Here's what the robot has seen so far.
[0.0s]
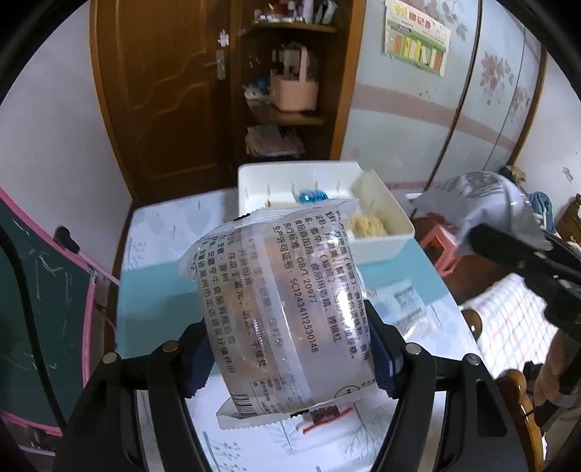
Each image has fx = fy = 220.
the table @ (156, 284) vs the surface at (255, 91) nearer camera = table @ (156, 284)
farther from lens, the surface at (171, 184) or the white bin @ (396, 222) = surface at (171, 184)
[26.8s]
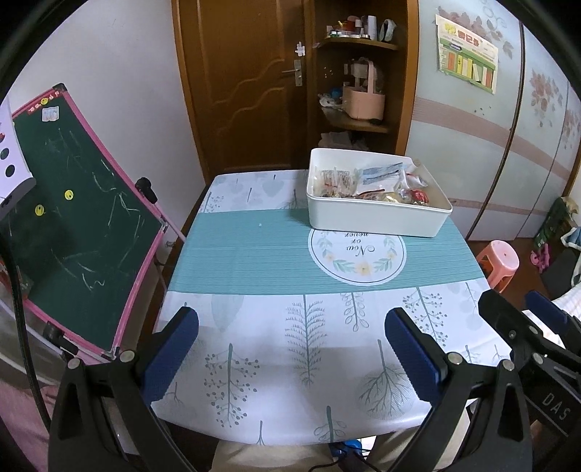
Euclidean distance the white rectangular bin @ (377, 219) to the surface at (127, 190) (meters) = 0.718
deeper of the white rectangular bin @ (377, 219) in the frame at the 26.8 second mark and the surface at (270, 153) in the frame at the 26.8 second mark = surface at (270, 153) in the frame at the 26.8 second mark
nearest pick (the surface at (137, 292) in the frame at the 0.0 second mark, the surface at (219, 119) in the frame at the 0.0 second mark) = surface at (137, 292) in the frame at the 0.0 second mark
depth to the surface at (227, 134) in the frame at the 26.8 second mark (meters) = 1.451
